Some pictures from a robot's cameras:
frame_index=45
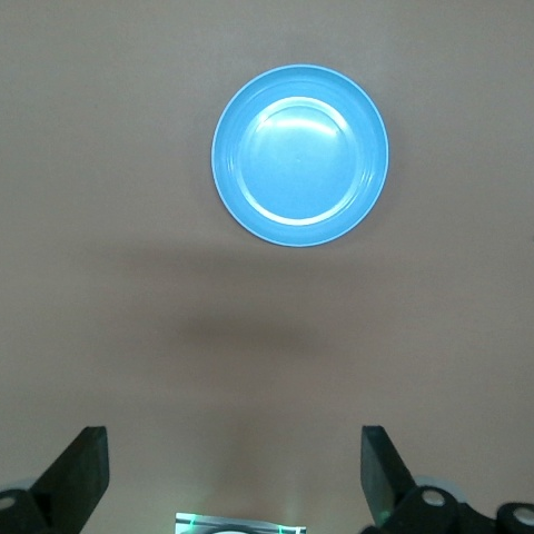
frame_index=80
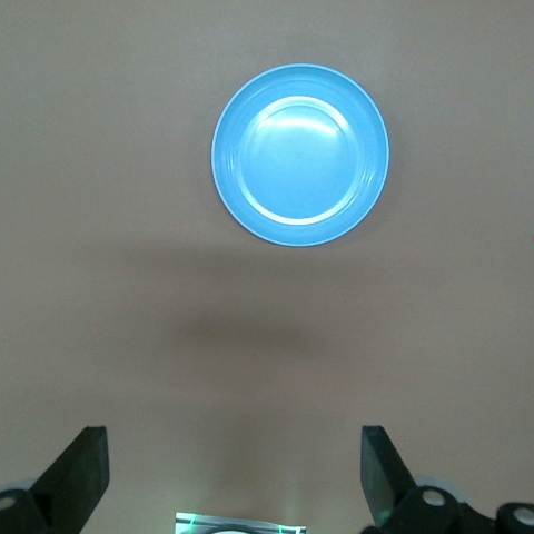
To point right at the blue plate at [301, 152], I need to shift 0.054m right and 0.169m up.
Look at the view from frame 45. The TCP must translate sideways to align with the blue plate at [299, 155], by 0.052m right.
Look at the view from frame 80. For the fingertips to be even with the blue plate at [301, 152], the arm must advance 0.347m.
